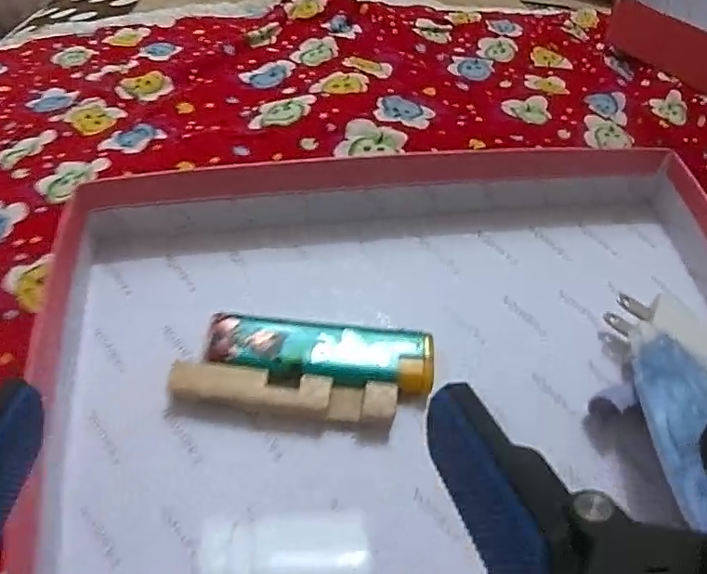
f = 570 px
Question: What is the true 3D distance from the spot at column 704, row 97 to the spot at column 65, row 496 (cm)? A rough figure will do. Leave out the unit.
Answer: 50

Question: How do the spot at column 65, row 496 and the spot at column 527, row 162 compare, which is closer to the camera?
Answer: spot at column 65, row 496

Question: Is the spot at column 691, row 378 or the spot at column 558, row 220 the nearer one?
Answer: spot at column 691, row 378

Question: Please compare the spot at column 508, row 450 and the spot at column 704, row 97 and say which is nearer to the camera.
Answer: spot at column 508, row 450

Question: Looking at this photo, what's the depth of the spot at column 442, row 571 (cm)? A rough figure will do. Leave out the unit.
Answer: 16

